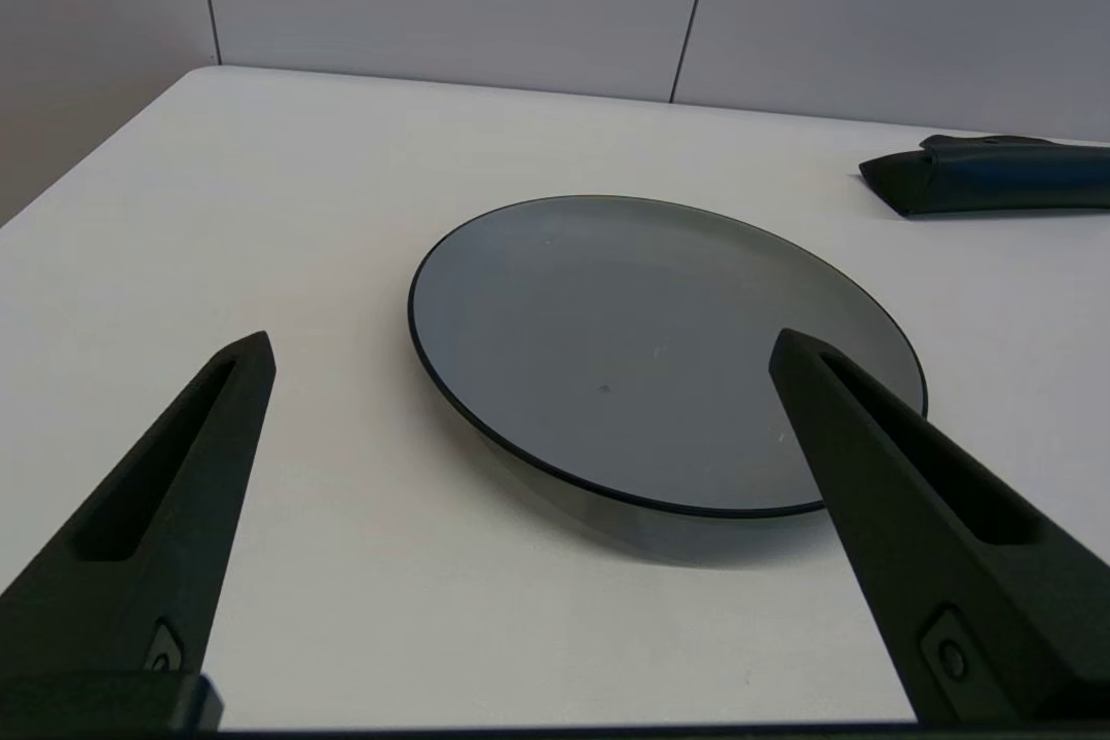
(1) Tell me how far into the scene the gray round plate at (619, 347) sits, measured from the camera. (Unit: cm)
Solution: About 30.7cm.
